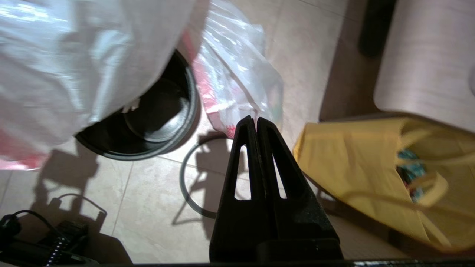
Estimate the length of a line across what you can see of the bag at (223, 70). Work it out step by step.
True size: about 15.7 cm
Endpoints: (196, 79), (264, 57)
Apparent size = sqrt((264 - 196)^2 + (79 - 57)^2) = 71 px
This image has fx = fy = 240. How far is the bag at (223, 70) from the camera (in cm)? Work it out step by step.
Depth = focal length * true size / apparent size = 240 * 15.7 / 71 = 53.1 cm
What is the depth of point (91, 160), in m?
0.68
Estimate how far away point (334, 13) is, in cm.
76.2
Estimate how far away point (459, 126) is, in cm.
35.3
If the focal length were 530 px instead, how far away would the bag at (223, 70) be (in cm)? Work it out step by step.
Depth = focal length * true size / apparent size = 530 * 15.7 / 71 = 117.2 cm
